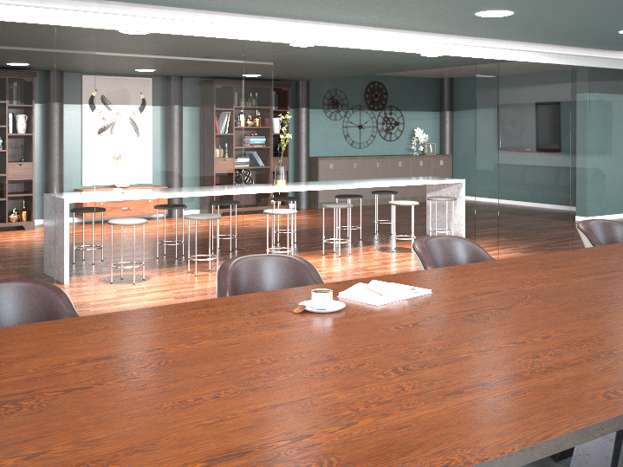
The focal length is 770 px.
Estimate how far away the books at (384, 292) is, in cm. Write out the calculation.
Edge pixels: (338, 297), (431, 291)
True span ~ 31.4 cm
Span in pixels = sqrt((431 - 338)**2 + (297 - 291)**2) = 93 px
Depth = focal length * true span / span in pixels = 770 * 31.4 / 93 = 260.0 cm
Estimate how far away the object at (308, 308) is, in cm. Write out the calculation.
Edge pixels: (292, 309), (327, 309)
True span ~ 10.9 cm
Span in pixels = 327 - 292 = 35 px
Depth = focal length * true span / span in pixels = 770 * 10.9 / 35 = 239.8 cm
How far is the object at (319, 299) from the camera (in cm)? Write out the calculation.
Edge pixels: (298, 304), (345, 304)
True span ~ 14.6 cm
Span in pixels = 345 - 298 = 47 px
Depth = focal length * true span / span in pixels = 770 * 14.6 / 47 = 239.2 cm
